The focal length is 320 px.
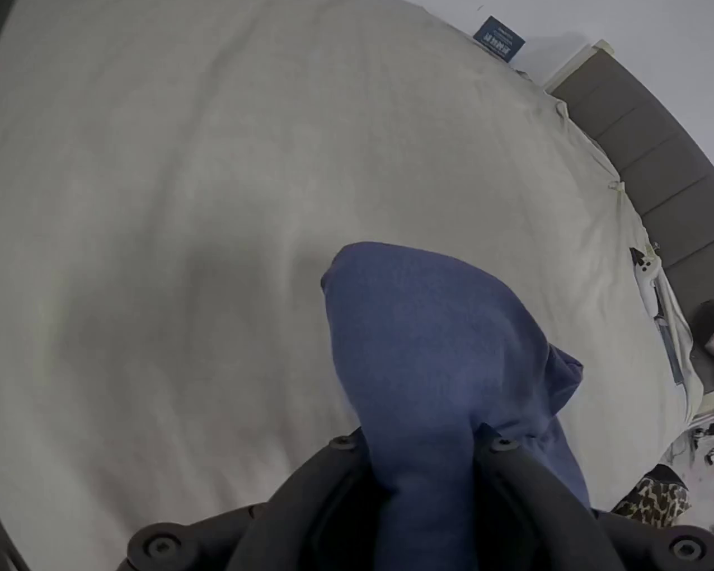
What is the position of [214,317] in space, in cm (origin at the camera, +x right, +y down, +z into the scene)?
(-7.6, 1.6, 15.8)

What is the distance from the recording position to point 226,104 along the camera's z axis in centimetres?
21.8

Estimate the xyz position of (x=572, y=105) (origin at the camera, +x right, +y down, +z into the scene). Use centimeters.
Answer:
(69.3, -62.9, 78.4)

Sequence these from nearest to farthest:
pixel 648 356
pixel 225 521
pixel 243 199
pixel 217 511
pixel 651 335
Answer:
1. pixel 225 521
2. pixel 217 511
3. pixel 243 199
4. pixel 648 356
5. pixel 651 335

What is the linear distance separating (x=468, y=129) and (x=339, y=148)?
0.750 feet

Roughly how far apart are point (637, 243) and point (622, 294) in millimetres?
278

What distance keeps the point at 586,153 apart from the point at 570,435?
2.569 ft

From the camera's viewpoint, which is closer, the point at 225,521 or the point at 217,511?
the point at 225,521

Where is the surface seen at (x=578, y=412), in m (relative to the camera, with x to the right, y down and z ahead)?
(0.216, 0.131, 0.247)

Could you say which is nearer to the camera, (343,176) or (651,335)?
(343,176)

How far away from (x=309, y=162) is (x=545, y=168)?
0.427 meters

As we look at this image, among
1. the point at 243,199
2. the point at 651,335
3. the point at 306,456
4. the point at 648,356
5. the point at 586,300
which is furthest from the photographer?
the point at 651,335

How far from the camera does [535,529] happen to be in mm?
47

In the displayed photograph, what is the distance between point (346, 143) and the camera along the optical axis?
25.7 cm

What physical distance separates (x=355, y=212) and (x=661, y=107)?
98.9 centimetres

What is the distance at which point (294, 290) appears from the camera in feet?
0.607

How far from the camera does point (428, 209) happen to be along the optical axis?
26.7cm

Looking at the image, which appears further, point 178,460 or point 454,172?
point 454,172

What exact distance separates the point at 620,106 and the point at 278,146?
3.366 ft

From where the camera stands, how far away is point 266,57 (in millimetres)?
264

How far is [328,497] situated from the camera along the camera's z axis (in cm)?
6.9

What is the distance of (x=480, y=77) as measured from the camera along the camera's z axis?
0.539 meters

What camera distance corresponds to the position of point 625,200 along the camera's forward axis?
58.9 centimetres
